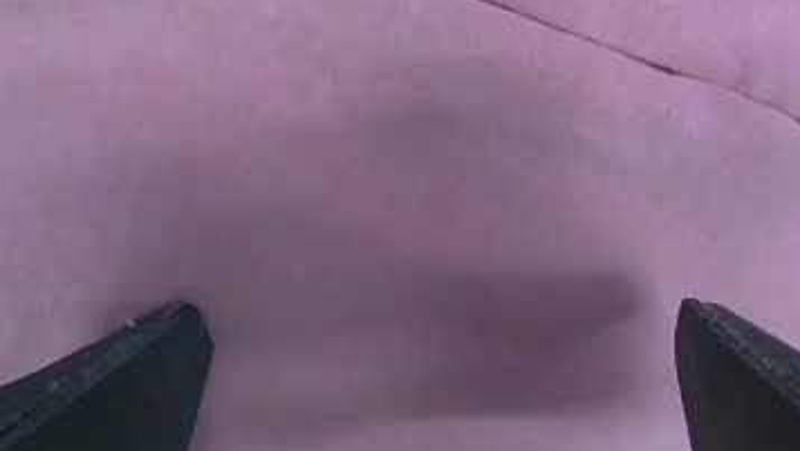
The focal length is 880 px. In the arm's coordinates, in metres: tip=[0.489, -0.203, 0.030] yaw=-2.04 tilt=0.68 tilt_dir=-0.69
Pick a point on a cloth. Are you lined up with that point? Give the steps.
Cloth: at (438, 25)
Going straight down, the gripper lands at: (431, 302)
Offset right in the image ≈ 0.001 m
Offset up in the image ≈ 0.049 m
Image right, in the arm's axes = (cos(yaw), sin(yaw)) = (cos(-2.04), sin(-2.04)) = (-0.452, -0.892)
Image up, in the arm's axes = (-sin(yaw), cos(yaw)) = (0.892, -0.452)
Move = offset right × image right + offset up × image up = 0.001 × (-0.452, -0.892) + 0.049 × (0.892, -0.452) = (0.043, -0.023) m
Target = tip + move = (0.489, -0.203) + (0.043, -0.023) = (0.532, -0.226) m
Length of the move = √(0.043² + (-0.023)²) = 0.049 m
Lined up (within 0.02 m)? 0.049 ≥ 0.02, so no
